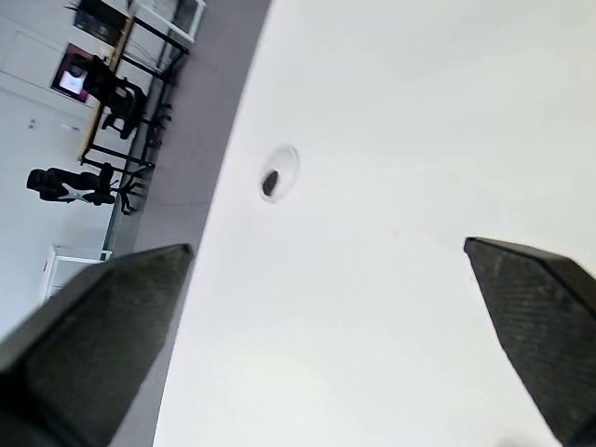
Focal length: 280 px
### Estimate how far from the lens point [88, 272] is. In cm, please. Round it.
Roughly 6 centimeters from the viewpoint.

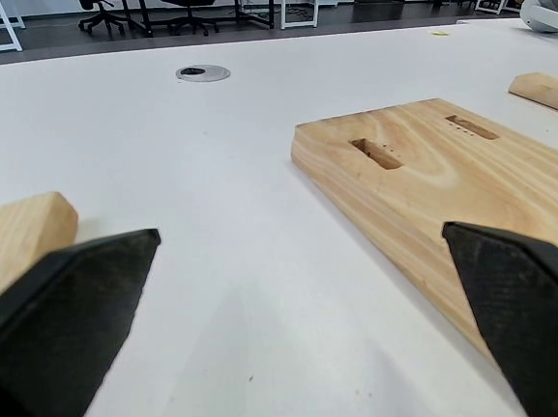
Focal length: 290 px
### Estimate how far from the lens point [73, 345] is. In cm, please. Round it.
Roughly 6 centimeters from the viewpoint.

